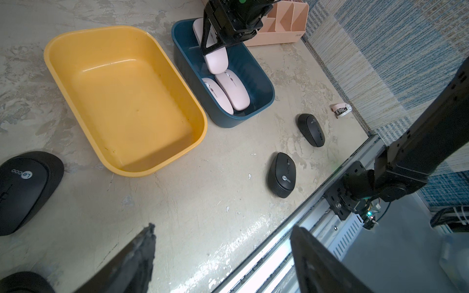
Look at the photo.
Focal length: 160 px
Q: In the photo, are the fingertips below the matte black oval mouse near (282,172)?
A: yes
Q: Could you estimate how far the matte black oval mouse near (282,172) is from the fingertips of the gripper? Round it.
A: approximately 28 cm
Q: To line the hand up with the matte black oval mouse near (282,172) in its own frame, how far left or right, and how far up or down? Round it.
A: right by 12 cm / down by 12 cm
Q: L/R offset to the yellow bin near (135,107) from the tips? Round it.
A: left by 17 cm
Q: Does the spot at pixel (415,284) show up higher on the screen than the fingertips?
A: no
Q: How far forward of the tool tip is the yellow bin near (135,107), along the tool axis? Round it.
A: approximately 24 cm
